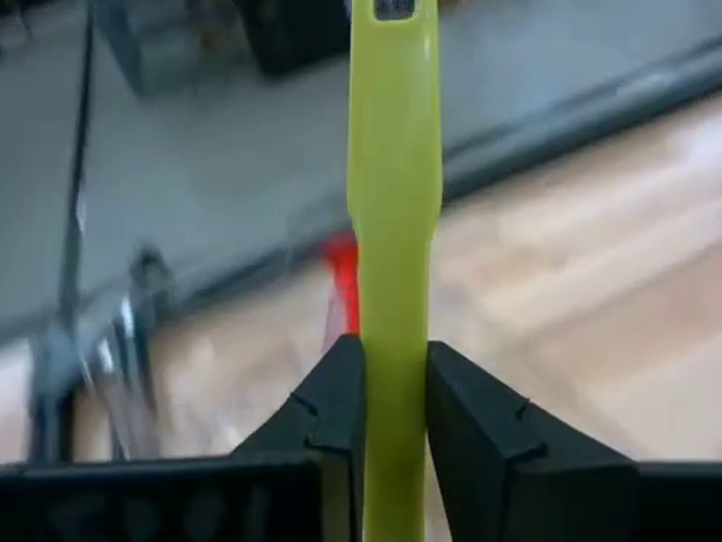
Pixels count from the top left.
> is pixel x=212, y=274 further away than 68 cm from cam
Nope
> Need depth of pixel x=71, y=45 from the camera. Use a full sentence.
From the viewpoint of this photo, pixel x=71, y=45 is 319.0 cm away.
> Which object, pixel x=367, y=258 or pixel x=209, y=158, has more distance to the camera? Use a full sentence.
When pixel x=367, y=258 and pixel x=209, y=158 are compared by camera distance, the farther is pixel x=209, y=158.
